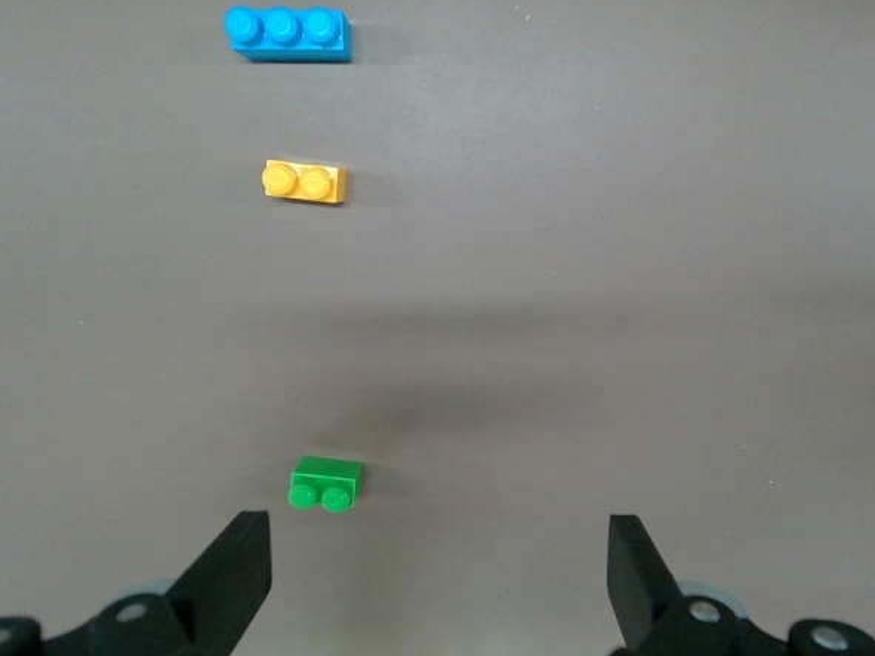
(1) If you pan a magnifier upward starting at the photo's bottom edge, which of the blue brick at (x=277, y=34) or the yellow block at (x=287, y=179) does it pass over first?
Solution: The yellow block
(2) Sliding a ruler held flat across the picture from its bottom edge upward, which of the blue brick at (x=277, y=34) or the small green two-stud plastic brick at (x=320, y=480) does the ruler reach first?
Solution: The small green two-stud plastic brick
(3) Relative to the small green two-stud plastic brick at (x=320, y=480), is a leftward gripper move in the camera view a move toward or away from it?
Solution: Toward
(4) Suppose a hand presses on the camera-view left side of the yellow block at (x=287, y=179) and shoves it sideways; will the yellow block at (x=287, y=179) go toward the gripper or away from the gripper?
Solution: Toward the gripper
